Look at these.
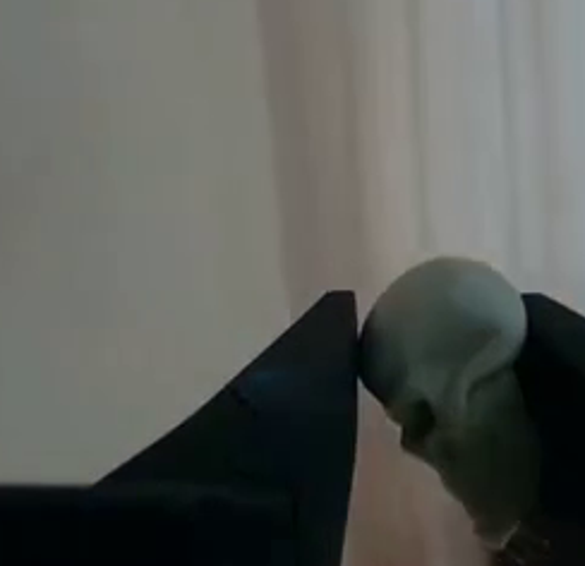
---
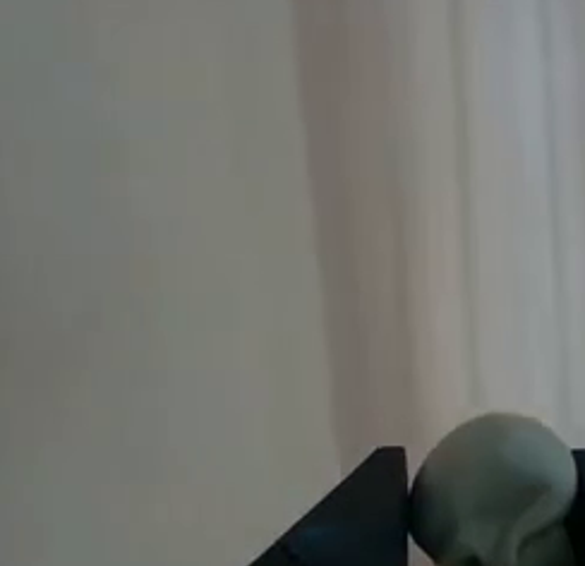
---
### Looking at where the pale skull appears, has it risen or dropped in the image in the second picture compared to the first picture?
Dropped

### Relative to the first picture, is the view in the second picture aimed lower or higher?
Higher

